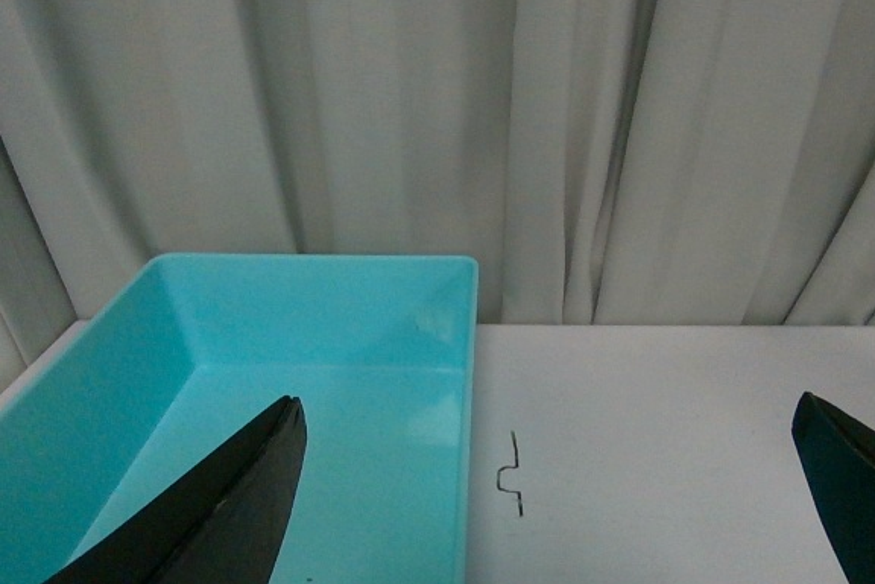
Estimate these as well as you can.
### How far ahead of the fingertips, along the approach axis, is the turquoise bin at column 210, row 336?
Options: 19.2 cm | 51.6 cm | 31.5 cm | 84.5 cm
31.5 cm

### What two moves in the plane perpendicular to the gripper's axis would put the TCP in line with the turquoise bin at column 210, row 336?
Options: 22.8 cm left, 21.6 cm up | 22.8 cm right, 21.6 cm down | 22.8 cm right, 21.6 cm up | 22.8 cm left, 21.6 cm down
22.8 cm left, 21.6 cm down

